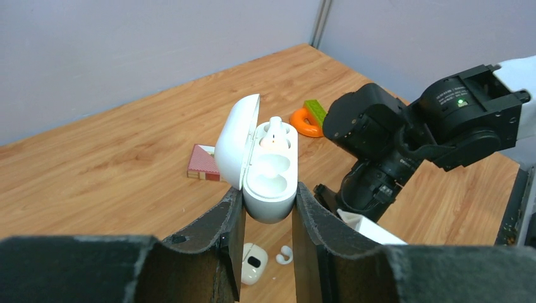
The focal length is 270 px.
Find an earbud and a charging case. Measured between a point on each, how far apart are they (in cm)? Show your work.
Earbud: at (274, 142), depth ≈ 13.1 cm
Charging case: at (257, 170), depth ≈ 12.0 cm
Offset in the image plane ≈ 1.5 cm
Depth offset = 13.1 - 12.0 = 1.1 cm
Distance = √(offset in the image plane² + depth offset²) = √(1.5² + 1.1²) = 1.9 cm
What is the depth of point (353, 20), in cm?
85.0
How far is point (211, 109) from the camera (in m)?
0.617
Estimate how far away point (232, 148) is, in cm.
11.1
